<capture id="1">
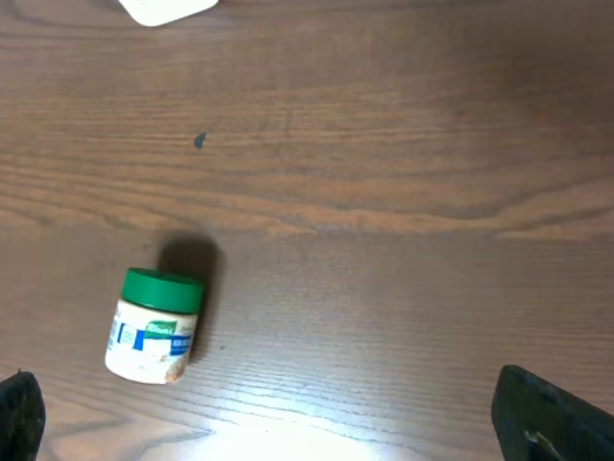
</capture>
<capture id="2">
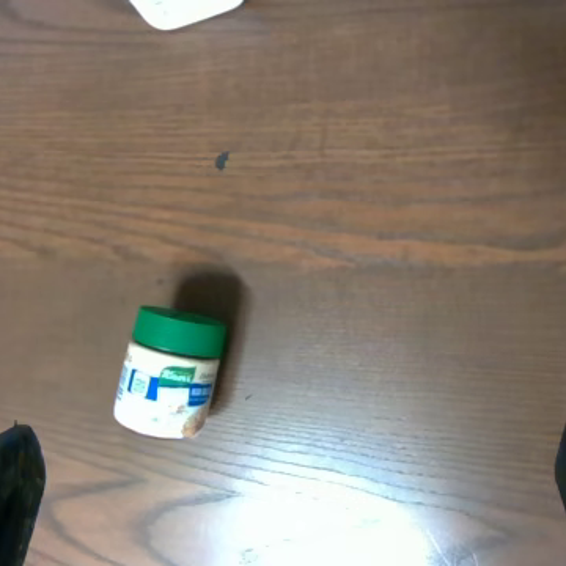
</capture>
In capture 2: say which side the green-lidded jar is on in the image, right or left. left
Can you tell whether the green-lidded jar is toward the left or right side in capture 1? left
